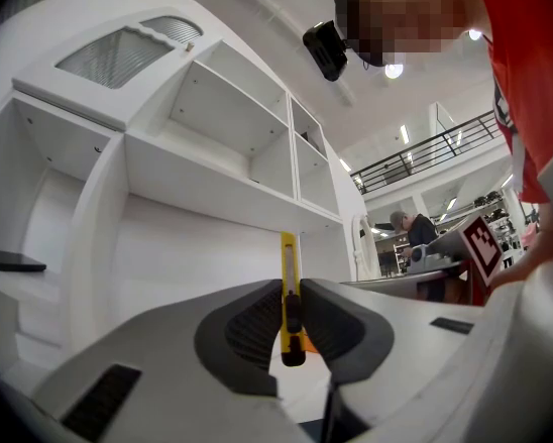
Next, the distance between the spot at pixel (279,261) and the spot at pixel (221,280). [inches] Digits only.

10.0

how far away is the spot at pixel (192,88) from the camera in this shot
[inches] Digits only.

12.6

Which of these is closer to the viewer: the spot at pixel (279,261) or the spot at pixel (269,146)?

spot at pixel (269,146)

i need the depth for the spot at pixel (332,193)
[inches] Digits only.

25.0

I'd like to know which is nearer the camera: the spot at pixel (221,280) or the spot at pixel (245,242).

spot at pixel (221,280)

